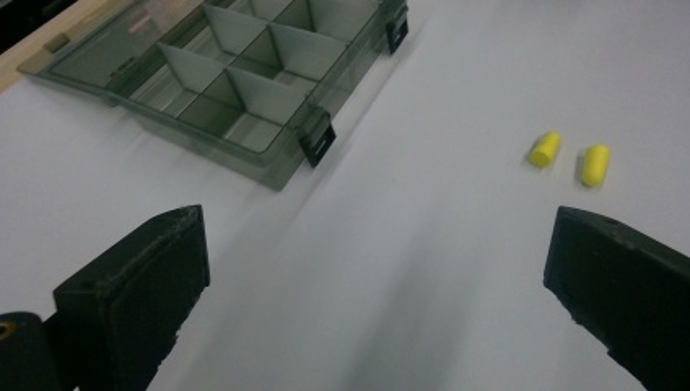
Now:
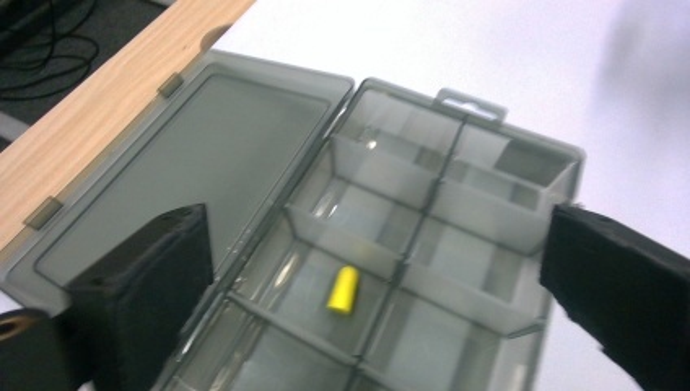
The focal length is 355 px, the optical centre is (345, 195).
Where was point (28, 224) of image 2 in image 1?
[47, 47]
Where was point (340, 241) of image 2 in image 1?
[242, 30]
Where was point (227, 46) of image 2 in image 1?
out of view
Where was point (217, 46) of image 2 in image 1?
out of view
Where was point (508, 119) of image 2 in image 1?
out of view
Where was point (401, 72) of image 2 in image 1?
out of view
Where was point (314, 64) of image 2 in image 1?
out of view
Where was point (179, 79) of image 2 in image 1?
out of view
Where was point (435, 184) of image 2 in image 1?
out of view
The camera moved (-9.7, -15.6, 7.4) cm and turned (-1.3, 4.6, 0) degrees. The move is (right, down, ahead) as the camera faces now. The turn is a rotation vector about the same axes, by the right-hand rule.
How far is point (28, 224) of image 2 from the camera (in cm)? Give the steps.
Same point in image 1: (47, 47)
Lens distortion: small
Without the rotation = (47, 47) rotated by (1.3, -4.6, 0) degrees = (-9, 26)
Parallax in y = 26 - 224 = -198 px
Pixels from centre = 26 - 195 = -169 px
Depth = (focal length * move down - pixels from centre * move ahead) / parallax = (355 * (-15.6) - (-169) * 7.4) / (-198) = (-5538 - (-1250.6)) / (-198) = -4287.4 / (-198) = 21.7 cm
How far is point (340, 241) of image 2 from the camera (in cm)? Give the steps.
Same point in image 1: (242, 30)
Lens distortion: small
Without the rotation = (242, 30) rotated by (1.3, -4.6, 0) degrees = (209, 15)
Parallax in y = 15 - 241 = -226 px
Pixels from centre = 15 - 195 = -180 px
Depth = (focal length * move down - pixels from centre * move ahead) / parallax = (355 * (-15.6) - (-180) * 7.4) / (-226) = (-5538 - (-1332)) / (-226) = -4206 / (-226) = 18.6 cm
